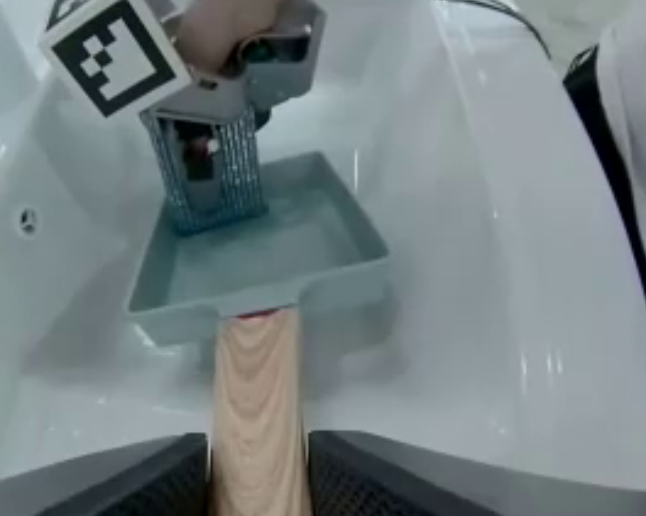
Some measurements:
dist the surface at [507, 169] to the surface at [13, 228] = 12 inches.
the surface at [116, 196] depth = 12 inches.
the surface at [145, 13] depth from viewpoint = 6 inches.
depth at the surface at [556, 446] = 6 inches.
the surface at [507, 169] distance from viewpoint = 8 inches.
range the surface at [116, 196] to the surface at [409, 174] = 10 inches.
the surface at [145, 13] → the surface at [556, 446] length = 11 inches.
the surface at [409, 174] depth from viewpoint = 11 inches.
